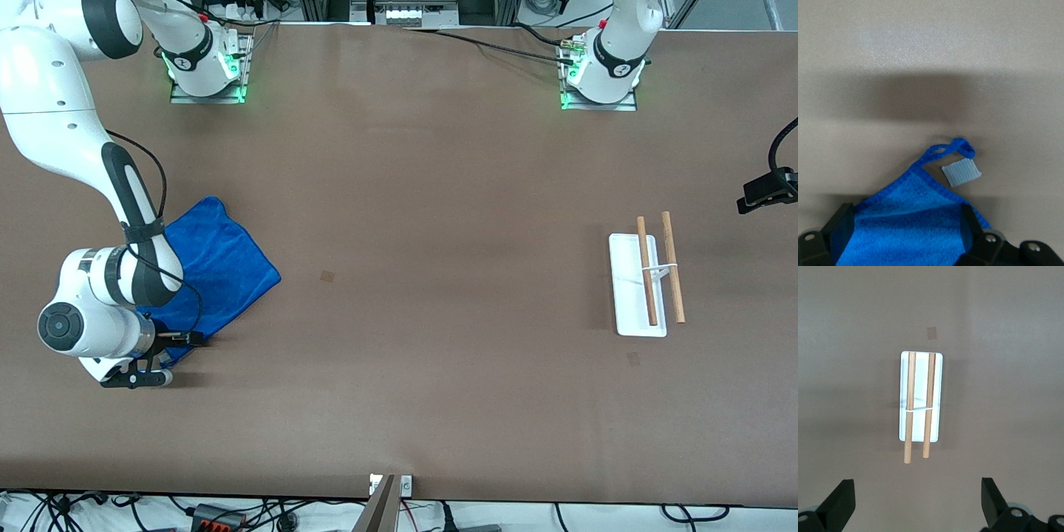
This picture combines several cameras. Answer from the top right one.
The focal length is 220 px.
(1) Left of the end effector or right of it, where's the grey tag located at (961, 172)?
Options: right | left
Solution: right
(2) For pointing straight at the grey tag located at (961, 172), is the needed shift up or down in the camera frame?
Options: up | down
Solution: up
